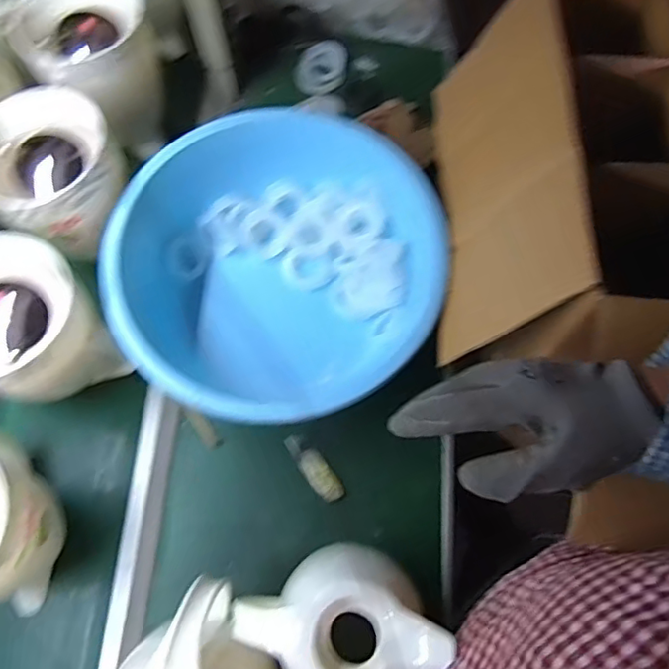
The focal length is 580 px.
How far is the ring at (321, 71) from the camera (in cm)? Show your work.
Edges: (322, 40), (322, 95)
Physical size ≈ 8.4 cm
Apparent size = 95 - 40 = 55 px
Distance from the camera = focal length × physical size / apparent size = 580 × 8.4 / 55 = 88.6 cm
